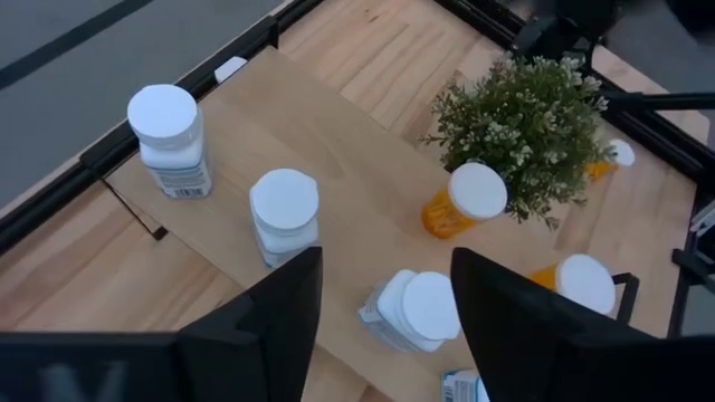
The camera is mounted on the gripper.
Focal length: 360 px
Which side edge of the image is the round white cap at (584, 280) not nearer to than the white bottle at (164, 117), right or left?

left

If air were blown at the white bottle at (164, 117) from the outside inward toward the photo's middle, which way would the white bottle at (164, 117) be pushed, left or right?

right

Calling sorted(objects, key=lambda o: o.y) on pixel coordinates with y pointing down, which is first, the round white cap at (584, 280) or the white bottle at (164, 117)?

the white bottle

